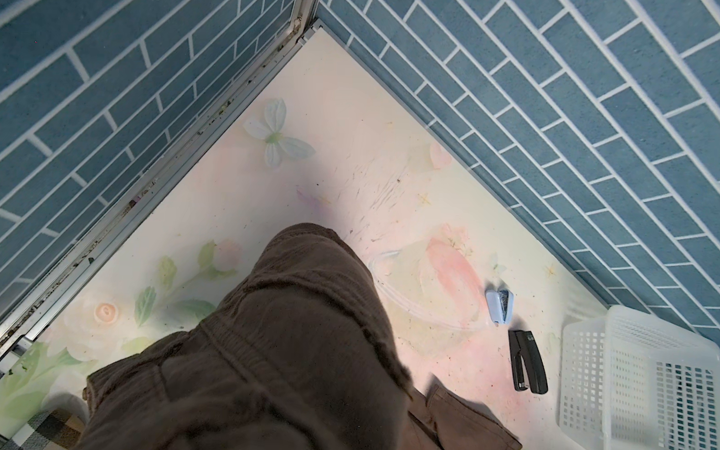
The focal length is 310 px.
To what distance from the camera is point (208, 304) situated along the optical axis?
0.40 m

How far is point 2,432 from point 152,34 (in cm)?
43.5

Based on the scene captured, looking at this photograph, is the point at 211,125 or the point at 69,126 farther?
the point at 211,125

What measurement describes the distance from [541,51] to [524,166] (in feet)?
0.67

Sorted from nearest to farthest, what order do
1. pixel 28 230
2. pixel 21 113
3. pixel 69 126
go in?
pixel 21 113 → pixel 69 126 → pixel 28 230

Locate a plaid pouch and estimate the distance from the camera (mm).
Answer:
(37, 437), 272 mm

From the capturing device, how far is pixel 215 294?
0.41 m

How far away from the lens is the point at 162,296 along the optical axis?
0.38 m

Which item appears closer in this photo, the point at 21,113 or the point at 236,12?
the point at 21,113

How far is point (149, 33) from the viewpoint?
0.931ft

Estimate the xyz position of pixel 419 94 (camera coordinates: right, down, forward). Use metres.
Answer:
(0.109, -0.232, 0.620)

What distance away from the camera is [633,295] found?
725 mm

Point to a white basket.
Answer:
(639, 394)

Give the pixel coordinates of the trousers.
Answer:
(279, 394)

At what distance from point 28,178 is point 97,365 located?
21.9 cm

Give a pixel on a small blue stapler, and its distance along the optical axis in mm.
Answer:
[501, 307], 594 mm

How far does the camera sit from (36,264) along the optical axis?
1.081 feet

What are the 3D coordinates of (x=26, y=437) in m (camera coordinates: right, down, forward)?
(-0.351, 0.208, 0.269)

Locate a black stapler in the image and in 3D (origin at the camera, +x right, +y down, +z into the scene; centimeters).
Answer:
(527,360), at (29.9, 23.3, 58.4)

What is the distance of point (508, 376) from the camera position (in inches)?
23.66

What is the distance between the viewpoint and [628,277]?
0.69m

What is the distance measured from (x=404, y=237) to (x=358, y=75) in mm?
296
